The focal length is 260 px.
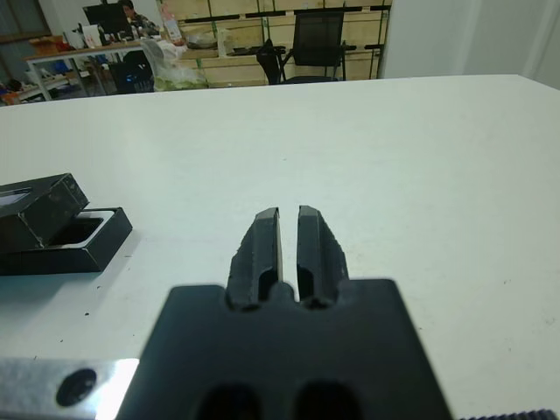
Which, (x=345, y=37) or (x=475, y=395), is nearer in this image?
(x=475, y=395)

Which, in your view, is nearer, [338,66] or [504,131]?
[504,131]

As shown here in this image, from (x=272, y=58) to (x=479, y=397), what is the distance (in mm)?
2664

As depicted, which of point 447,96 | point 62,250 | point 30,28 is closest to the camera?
point 62,250

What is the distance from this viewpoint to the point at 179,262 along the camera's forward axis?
0.185 m

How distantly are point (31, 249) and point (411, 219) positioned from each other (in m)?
0.269

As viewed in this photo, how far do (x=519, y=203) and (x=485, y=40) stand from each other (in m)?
2.998

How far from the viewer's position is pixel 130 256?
19.1 centimetres

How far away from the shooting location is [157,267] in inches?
7.16

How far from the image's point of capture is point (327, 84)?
0.593 m

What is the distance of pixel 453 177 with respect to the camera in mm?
251

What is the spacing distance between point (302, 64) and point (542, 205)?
2661mm

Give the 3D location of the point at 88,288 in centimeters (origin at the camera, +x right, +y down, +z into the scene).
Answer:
(-13.2, 4.2, 17.0)

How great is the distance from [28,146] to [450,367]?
0.593 metres

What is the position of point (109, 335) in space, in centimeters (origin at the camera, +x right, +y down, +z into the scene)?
(-9.9, 6.1, 14.3)

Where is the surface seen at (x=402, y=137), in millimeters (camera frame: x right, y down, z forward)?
(146, -112, 333)

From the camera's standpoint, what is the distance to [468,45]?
7.458ft

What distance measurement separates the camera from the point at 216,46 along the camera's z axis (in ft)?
9.486

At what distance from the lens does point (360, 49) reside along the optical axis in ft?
8.425

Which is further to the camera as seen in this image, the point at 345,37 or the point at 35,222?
the point at 345,37

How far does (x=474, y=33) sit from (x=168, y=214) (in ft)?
10.232

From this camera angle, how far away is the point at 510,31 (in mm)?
2142

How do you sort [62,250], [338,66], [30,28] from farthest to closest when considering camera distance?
[30,28] → [338,66] → [62,250]
